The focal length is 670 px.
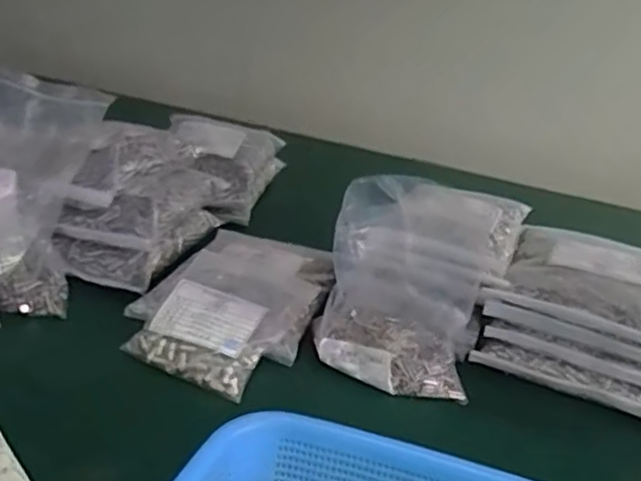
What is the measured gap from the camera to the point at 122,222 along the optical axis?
75.2cm

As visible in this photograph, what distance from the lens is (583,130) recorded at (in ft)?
6.150

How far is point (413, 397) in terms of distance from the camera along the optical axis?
64.4 cm

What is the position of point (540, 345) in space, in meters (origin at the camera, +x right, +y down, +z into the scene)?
(0.219, 0.105, 0.656)

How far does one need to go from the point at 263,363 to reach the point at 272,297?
2.75 inches

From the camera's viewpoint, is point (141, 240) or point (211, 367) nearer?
point (211, 367)

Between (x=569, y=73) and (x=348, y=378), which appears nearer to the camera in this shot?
(x=348, y=378)

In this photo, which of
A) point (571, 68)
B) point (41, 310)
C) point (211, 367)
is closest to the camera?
point (211, 367)

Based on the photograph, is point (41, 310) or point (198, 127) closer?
point (41, 310)

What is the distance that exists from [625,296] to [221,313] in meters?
0.390

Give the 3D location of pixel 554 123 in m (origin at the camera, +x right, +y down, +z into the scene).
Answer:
(0.679, -0.337, 1.935)

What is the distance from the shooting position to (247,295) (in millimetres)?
687

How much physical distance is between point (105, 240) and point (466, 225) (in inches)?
15.41

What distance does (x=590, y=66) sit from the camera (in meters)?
1.821

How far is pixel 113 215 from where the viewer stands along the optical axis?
0.757 meters

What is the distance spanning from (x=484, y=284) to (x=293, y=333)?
0.196 metres

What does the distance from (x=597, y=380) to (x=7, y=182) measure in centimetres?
63.2

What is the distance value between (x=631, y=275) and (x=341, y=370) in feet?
0.989

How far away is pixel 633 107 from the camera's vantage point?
70.31 inches

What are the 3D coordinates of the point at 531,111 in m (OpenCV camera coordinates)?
(0.625, -0.379, 1.973)

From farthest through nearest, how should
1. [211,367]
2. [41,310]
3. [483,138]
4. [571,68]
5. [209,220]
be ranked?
1. [483,138]
2. [571,68]
3. [209,220]
4. [41,310]
5. [211,367]

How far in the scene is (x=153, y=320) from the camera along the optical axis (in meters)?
0.662

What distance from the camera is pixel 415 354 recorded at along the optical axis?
25.60 inches
